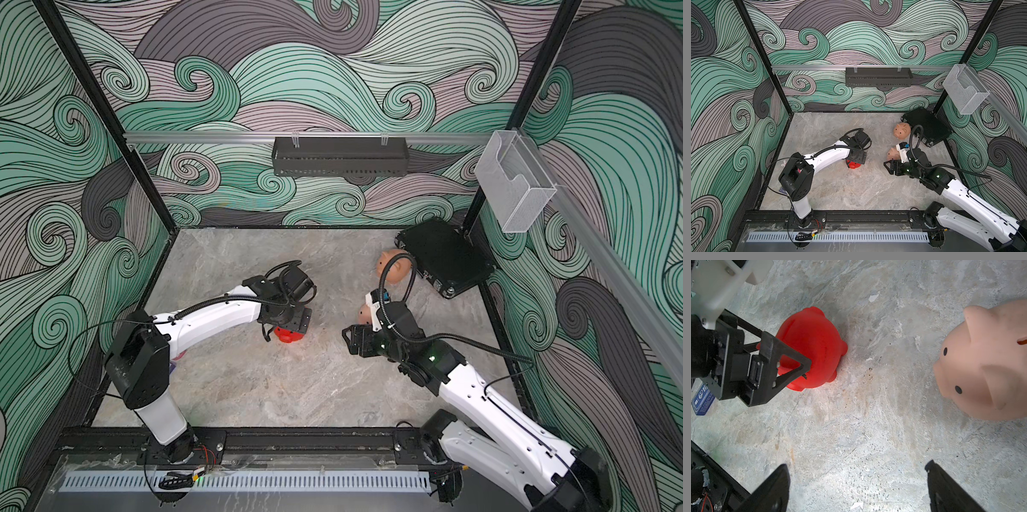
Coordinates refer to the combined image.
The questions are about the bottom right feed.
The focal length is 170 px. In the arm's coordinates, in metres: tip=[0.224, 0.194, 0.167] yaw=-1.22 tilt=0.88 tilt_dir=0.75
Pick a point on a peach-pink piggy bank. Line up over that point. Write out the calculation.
Peach-pink piggy bank: pixel (1018, 371)
Spot straight below the gripper: (906, 453)
Gap right in the picture ≈ 0.104 m
Gap up in the picture ≈ 0.062 m
Picture right, in the arm's axes = (cos(yaw), sin(yaw)) = (cos(-1.22), sin(-1.22)) = (0.344, -0.939)
Picture up, in the arm's axes = (-sin(yaw), cos(yaw)) = (0.939, 0.344)
Move = gap right × picture right + gap up × picture up = 0.104 × (0.344, -0.939) + 0.062 × (0.939, 0.344) = (0.094, -0.076) m
New position = tip + move = (0.224, 0.194) + (0.094, -0.076) = (0.318, 0.118) m
Distance to move = √(0.094² + (-0.076)²) = 0.121 m
Already lined up (within 0.02 m)? 0.121 ≥ 0.02, so no
